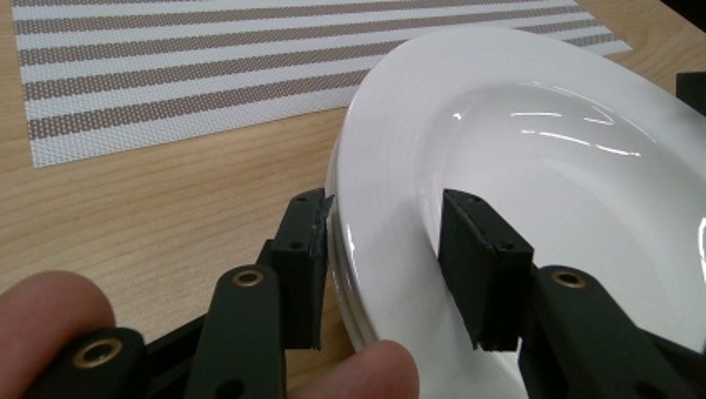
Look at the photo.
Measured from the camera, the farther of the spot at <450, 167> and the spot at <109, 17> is the spot at <109, 17>.
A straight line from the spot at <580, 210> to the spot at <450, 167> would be 2.9 inches long.
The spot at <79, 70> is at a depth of 6.5 inches.
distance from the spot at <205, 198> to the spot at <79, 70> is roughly 3.6 inches
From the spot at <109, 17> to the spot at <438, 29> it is 8.5 inches.
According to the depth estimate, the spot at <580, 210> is 6.5 inches from the camera.
